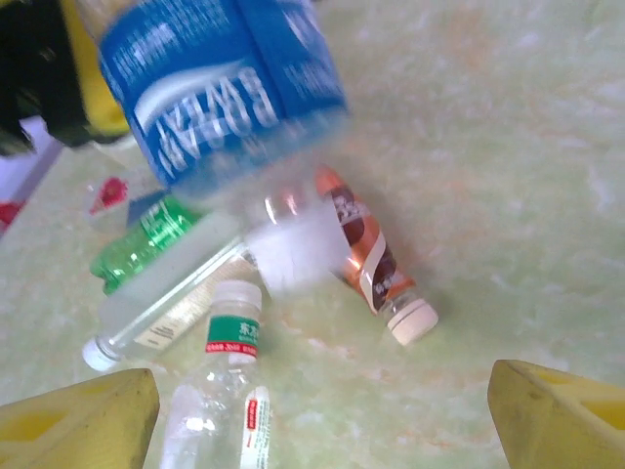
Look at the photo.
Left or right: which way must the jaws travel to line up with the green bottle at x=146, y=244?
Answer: left
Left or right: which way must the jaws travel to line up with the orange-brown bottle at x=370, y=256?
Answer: right
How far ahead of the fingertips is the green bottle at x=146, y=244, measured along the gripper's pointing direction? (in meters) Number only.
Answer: 0.241
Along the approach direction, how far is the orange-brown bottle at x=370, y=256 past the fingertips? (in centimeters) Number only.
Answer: 16.6
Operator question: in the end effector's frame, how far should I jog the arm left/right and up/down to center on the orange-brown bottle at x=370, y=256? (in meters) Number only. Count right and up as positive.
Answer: (0.037, -0.053)
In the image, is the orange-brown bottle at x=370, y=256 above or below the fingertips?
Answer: above
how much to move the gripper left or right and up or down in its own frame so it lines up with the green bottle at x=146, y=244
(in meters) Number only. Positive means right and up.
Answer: (-0.156, -0.081)
